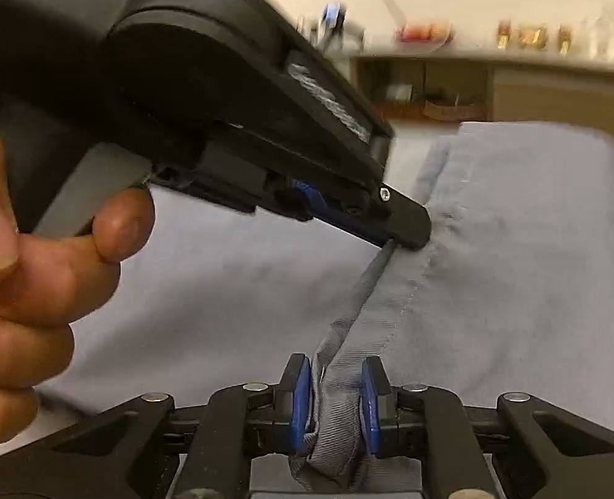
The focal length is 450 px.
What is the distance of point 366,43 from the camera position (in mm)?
1616

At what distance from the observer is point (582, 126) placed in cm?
124.6

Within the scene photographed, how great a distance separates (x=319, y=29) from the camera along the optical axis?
1.772m

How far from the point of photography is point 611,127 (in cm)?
119.2

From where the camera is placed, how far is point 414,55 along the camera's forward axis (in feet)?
4.875

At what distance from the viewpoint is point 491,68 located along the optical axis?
4.438 ft

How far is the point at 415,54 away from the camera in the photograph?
4.875 feet

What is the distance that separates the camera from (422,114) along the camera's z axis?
1556 millimetres

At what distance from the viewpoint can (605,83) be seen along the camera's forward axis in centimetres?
116.4
